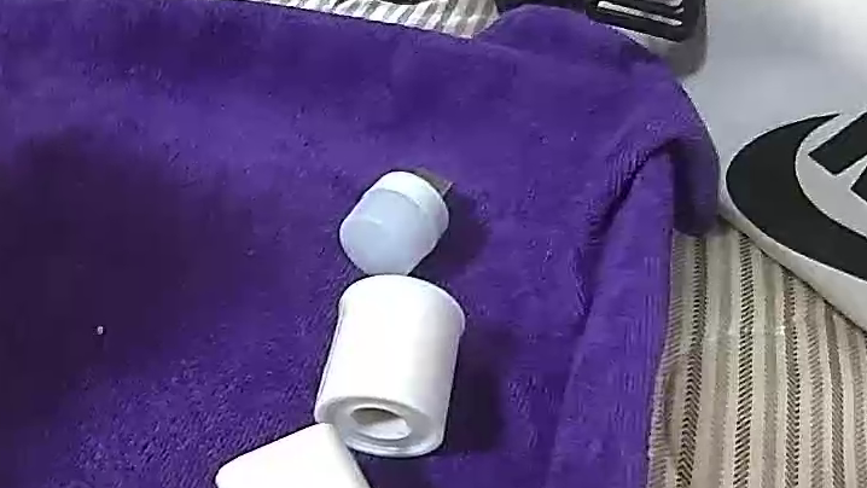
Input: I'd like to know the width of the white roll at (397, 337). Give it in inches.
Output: Approx. 1.1 inches
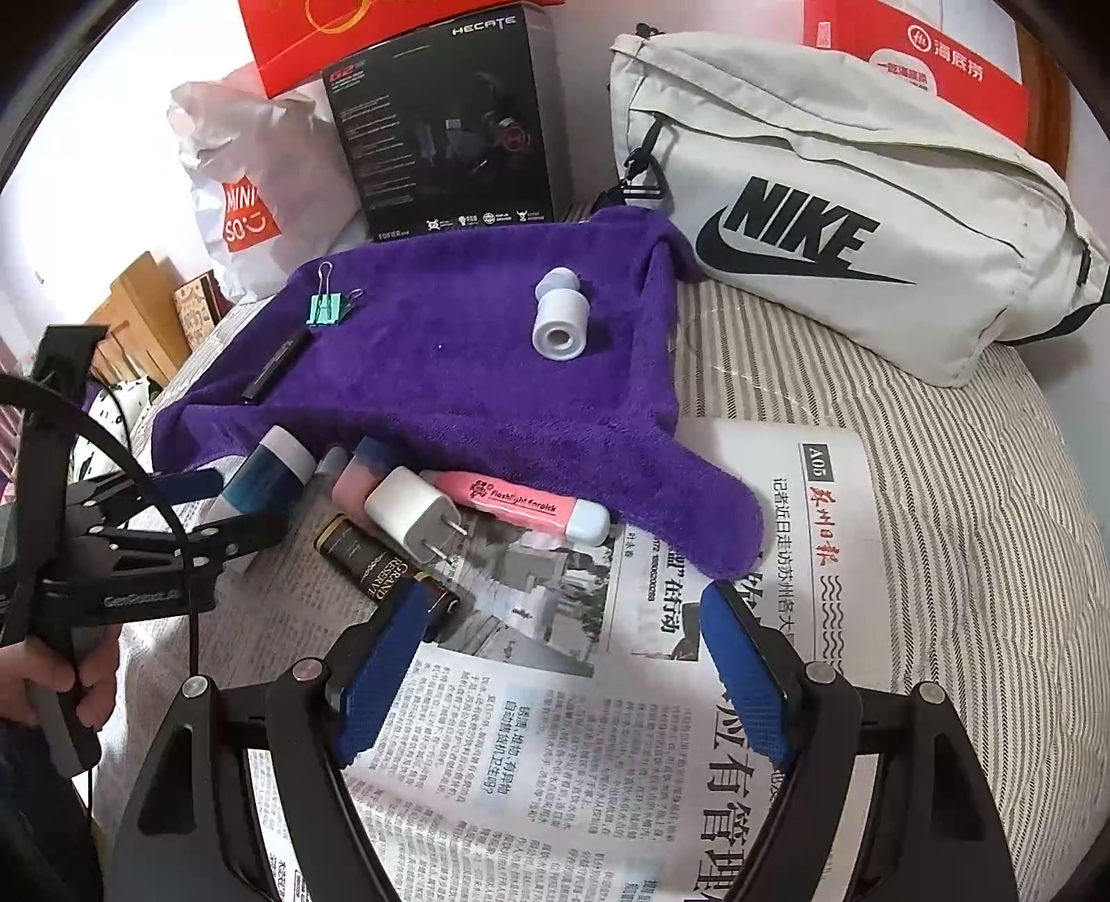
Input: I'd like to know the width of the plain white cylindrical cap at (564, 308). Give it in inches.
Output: Approx. 1.1 inches
